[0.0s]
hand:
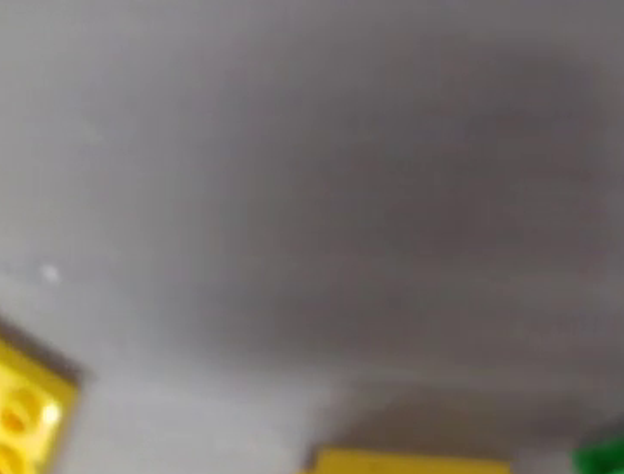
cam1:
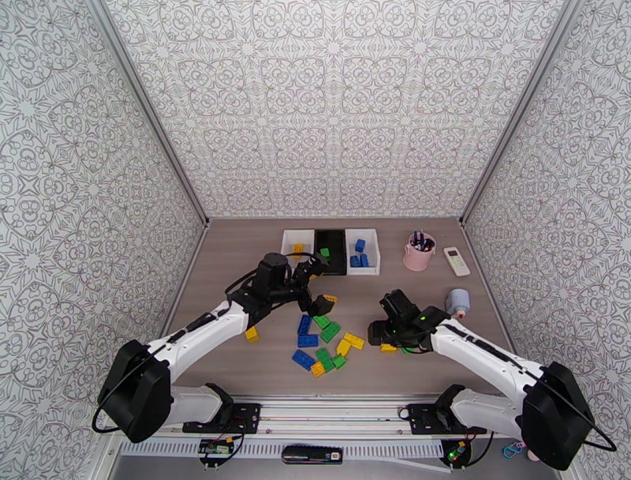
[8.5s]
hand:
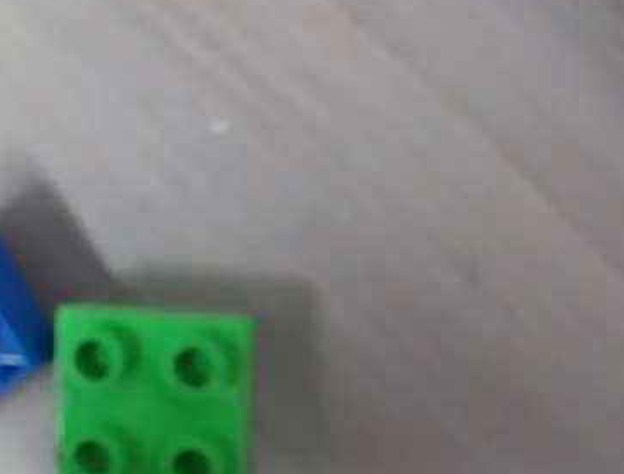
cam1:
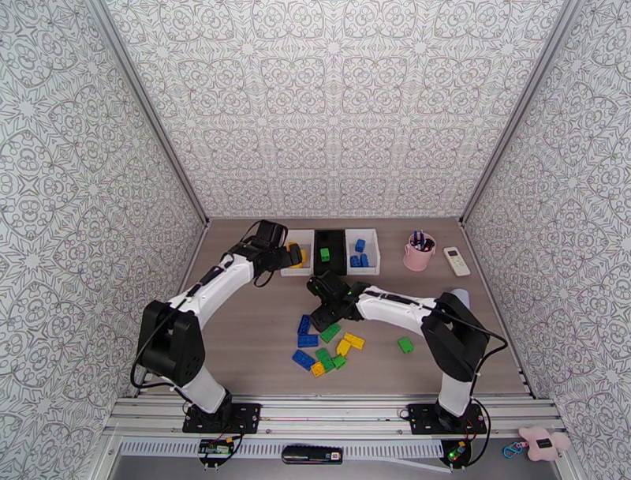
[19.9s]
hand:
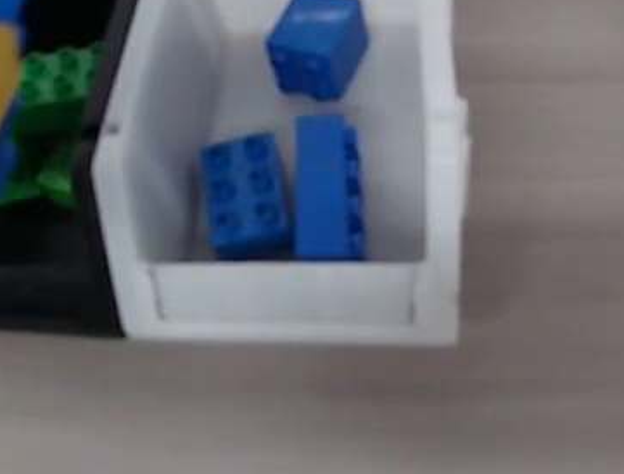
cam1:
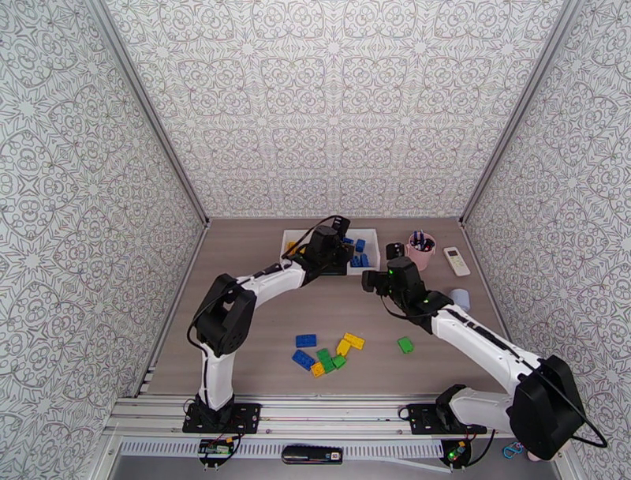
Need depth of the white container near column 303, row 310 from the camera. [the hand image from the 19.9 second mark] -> Depth: 24.5 centimeters.
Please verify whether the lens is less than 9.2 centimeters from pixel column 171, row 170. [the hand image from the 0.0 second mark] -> Nope
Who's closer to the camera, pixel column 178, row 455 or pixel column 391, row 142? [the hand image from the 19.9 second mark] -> Pixel column 178, row 455 is closest.
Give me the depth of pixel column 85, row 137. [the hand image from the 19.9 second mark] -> Its depth is about 24.7 centimeters.
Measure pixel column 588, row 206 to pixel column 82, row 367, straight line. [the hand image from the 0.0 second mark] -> That's roughly 10.8 centimeters.
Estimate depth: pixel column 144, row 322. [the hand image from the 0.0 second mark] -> That's 14.4 centimeters.
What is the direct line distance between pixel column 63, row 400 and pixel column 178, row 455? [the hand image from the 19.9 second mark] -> About 5.8 centimeters apart.
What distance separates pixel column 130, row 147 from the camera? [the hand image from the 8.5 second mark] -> Looks like 13.1 centimeters.
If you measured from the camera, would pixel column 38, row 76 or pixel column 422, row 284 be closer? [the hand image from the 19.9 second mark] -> Pixel column 422, row 284 is closer to the camera.
